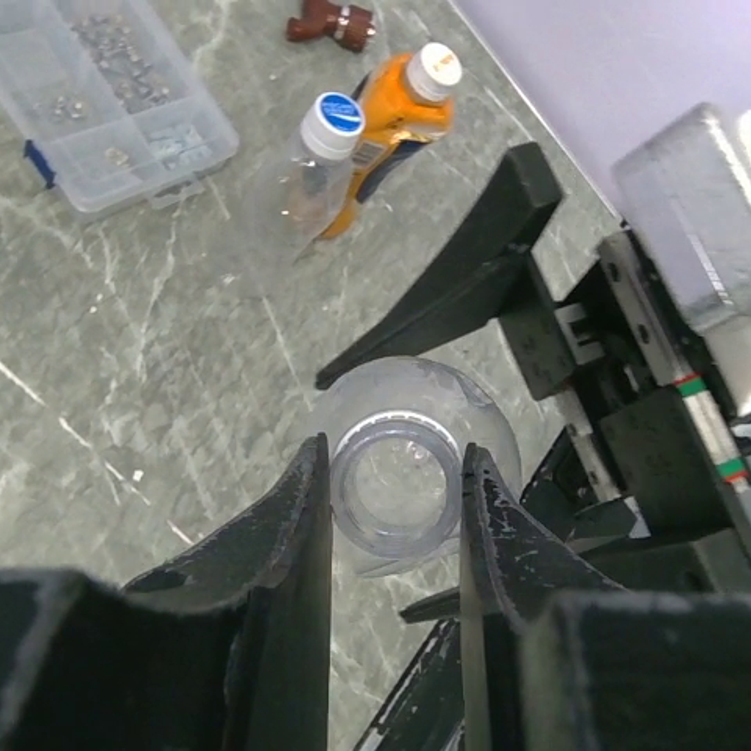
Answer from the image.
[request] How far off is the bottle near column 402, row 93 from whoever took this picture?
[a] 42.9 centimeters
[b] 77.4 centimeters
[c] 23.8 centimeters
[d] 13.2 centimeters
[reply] a
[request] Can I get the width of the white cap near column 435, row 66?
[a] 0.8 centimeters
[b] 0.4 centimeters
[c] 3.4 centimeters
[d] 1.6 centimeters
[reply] c
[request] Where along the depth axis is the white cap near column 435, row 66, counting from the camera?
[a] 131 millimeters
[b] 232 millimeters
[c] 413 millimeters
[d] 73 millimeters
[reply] c
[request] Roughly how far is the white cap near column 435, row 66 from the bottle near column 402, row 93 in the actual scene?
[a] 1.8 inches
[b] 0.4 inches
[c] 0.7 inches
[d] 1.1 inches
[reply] d
